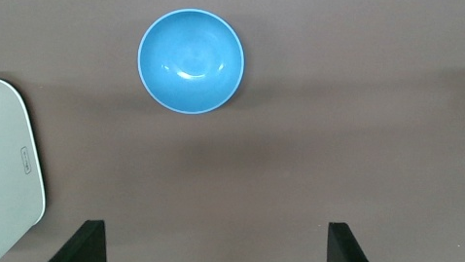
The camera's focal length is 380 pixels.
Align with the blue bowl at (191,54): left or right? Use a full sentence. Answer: In the photo, the blue bowl at (191,54) is found to the left of the gripper.
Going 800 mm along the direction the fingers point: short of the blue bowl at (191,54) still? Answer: no
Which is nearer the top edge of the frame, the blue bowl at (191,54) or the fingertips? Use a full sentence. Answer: The blue bowl at (191,54) is closer to the top edge than the fingertips.
